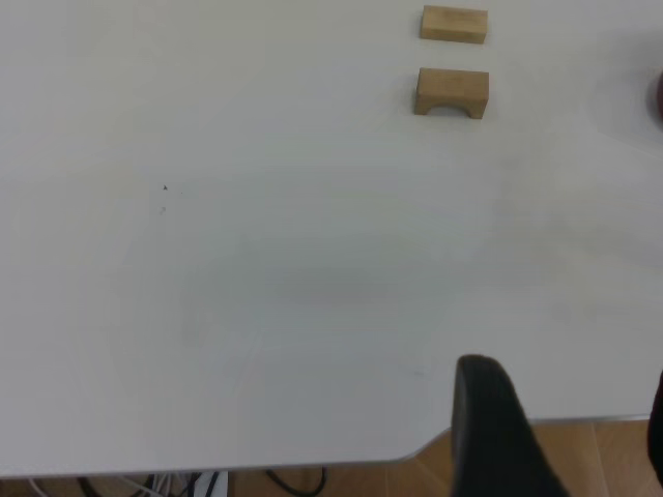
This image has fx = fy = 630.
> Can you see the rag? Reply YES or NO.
NO
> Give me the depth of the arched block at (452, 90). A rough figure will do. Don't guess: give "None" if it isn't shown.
56 centimetres
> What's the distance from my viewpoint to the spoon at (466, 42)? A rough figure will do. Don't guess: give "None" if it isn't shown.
None
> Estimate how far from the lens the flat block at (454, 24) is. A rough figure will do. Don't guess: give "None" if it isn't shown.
61 centimetres
